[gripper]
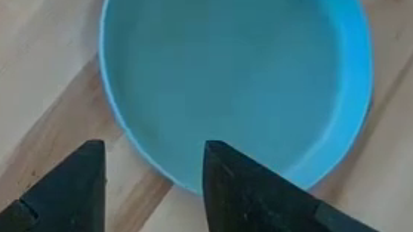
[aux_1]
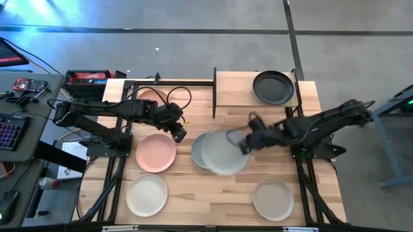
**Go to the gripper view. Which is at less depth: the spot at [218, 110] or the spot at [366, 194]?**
The spot at [218, 110].

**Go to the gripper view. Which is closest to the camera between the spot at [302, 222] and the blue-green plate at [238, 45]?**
The spot at [302, 222].

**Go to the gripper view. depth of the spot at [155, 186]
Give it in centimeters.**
29.5 centimetres.

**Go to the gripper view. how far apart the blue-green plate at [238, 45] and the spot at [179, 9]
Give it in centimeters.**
4.7 centimetres.

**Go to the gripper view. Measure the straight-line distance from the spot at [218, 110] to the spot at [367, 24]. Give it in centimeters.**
14.2 centimetres.

